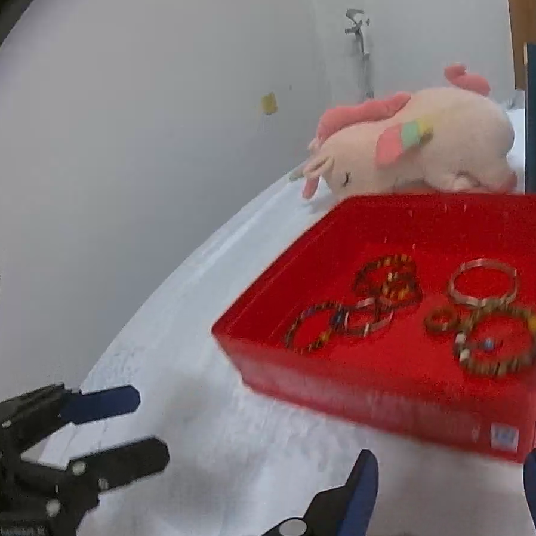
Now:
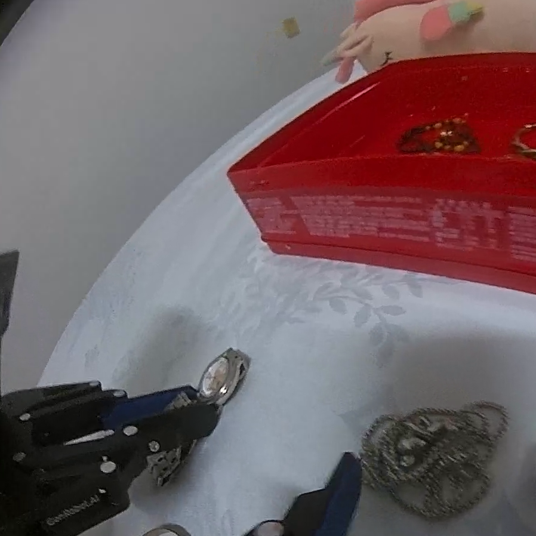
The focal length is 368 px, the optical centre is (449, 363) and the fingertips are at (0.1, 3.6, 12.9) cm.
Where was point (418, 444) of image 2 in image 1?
out of view
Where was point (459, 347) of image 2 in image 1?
[391, 491]
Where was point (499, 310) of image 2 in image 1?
[421, 462]
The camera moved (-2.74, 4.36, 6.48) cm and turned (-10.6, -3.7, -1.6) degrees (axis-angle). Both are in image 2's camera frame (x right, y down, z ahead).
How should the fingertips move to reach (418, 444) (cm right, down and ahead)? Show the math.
In image 1: out of view, so can't triangulate
Estimated depth ≈ 13.6 cm
Right of the camera = (x − centre x) × depth ÷ focal length = (418 − 449) × 13.6 ÷ 368 = -1.1 cm
Down from the camera = (y − centre y) × depth ÷ focal length = (444 − 363) × 13.6 ÷ 368 = 3.0 cm
From the fingertips = (right, down, depth) − fingertips = (-1.1, 3.0, 13.6) − (0.1, 3.6, 12.9) = (-1.2, -0.6, 0.7) cm
Between the fingers? maybe
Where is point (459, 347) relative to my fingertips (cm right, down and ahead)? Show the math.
In image 1: (391, 491)
Lens distortion: too large to triangulate
Estimated depth ≈ 15.7 cm
Right of the camera = (x − centre x) × depth ÷ focal length = (459 − 449) × 15.7 ÷ 368 = 0.4 cm
Down from the camera = (y − centre y) × depth ÷ focal length = (347 − 363) × 15.7 ÷ 368 = -0.7 cm
From the fingertips = (right, down, depth) − fingertips = (0.4, -0.7, 15.7) − (0.1, 3.6, 12.9) = (0.3, -4.3, 2.8) cm
Between the fingers? no
